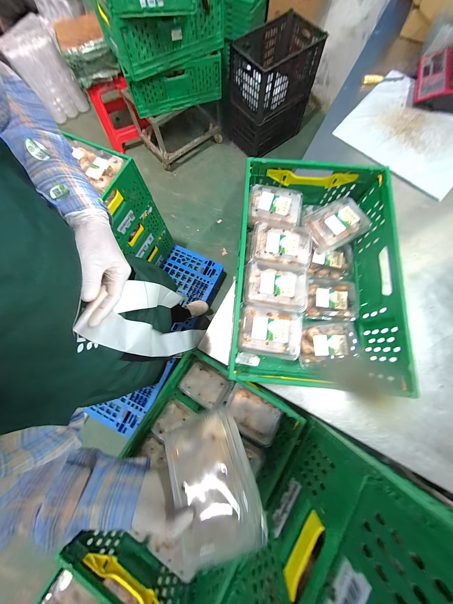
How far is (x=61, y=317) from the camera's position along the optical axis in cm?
20.8

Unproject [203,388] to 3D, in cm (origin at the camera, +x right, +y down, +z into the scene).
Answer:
(-8.2, 31.4, 70.2)

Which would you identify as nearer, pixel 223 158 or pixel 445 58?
pixel 445 58

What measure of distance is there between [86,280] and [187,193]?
1786 mm

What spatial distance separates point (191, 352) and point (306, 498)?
0.426 meters

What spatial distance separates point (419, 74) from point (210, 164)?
1439 millimetres

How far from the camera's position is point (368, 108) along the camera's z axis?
90.4cm

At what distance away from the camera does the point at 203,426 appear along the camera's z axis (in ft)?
1.041

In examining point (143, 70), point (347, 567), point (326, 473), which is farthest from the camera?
point (143, 70)

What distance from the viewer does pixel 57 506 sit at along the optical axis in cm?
27.8

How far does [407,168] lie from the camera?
2.775ft

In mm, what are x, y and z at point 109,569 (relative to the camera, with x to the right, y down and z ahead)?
(-314, 721, 520)

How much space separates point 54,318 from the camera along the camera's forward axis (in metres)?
0.198

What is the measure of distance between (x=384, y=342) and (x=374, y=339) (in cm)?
4.5

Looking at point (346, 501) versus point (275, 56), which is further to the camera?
point (275, 56)

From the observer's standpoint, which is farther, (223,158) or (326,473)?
(223,158)

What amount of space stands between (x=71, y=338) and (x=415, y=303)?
0.961 m

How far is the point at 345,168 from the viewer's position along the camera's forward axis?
1.821ft

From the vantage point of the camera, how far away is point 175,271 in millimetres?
1381

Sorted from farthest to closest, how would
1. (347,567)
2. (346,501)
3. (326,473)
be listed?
(326,473) > (346,501) > (347,567)

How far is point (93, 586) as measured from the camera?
488 mm

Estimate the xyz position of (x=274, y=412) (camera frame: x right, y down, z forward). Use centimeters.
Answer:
(15.1, 34.5, 60.1)

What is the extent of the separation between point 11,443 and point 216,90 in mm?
1988
